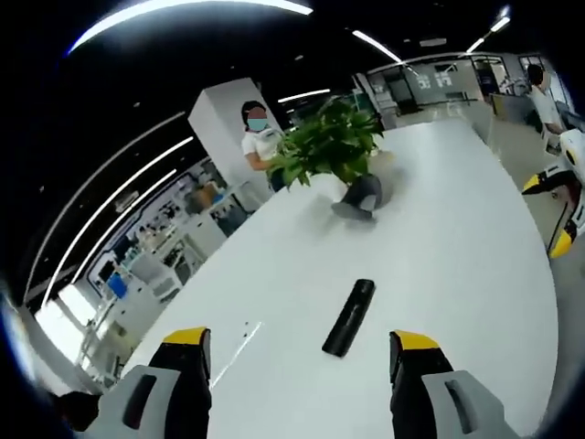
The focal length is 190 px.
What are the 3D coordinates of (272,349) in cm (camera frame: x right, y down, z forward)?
(-5.5, 22.0, 31.8)

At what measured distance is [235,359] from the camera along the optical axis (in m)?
0.329

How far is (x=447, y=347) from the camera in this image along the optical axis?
0.565ft

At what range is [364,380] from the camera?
0.666 ft

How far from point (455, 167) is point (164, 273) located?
208.6 centimetres

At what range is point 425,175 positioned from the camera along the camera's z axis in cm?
50.7

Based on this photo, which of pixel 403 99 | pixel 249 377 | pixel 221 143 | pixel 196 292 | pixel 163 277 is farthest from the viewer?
pixel 403 99

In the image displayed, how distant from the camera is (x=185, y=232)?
2.089 meters

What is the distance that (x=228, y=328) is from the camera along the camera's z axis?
41.6cm

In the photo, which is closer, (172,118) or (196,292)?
(196,292)

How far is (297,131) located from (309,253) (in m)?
0.361

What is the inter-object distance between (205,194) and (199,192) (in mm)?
127

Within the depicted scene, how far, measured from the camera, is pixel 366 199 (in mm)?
519

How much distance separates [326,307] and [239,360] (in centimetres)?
21.5

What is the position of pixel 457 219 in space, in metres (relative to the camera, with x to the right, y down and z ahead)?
(0.337, -0.030, 0.319)

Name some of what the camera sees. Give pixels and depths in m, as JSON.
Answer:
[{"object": "person", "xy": [258, 137], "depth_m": 1.352}, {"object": "potted green plant", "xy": [331, 142], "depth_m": 0.459}, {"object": "black remote control", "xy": [349, 316], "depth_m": 0.291}, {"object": "white table", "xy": [456, 238], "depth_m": 0.292}]

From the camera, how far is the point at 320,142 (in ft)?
1.552

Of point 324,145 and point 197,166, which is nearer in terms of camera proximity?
point 324,145
